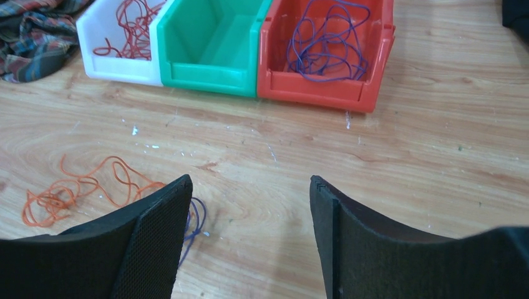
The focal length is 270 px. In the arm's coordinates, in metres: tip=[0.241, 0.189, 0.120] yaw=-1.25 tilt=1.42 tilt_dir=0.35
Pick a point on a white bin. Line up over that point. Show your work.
White bin: pixel (107, 68)
Spot straight below the gripper: (275, 233)
Gap right in the image ≈ -0.208 m
Gap up in the image ≈ 0.204 m
Image right, in the arm's axes = (cos(yaw), sin(yaw)) = (cos(-1.25), sin(-1.25)) = (0.315, -0.949)
Image up, in the arm's axes = (-sin(yaw), cos(yaw)) = (0.949, 0.315)
Move = gap right × image right + gap up × image up = -0.208 × (0.315, -0.949) + 0.204 × (0.949, 0.315) = (0.128, 0.262) m
New position = tip + move = (0.241, 0.189) + (0.128, 0.262) = (0.369, 0.451) m
Length of the move = √(0.128² + 0.262²) = 0.292 m
Lined up to begin with (within 0.02 m)? 0.292 ≥ 0.02, so no
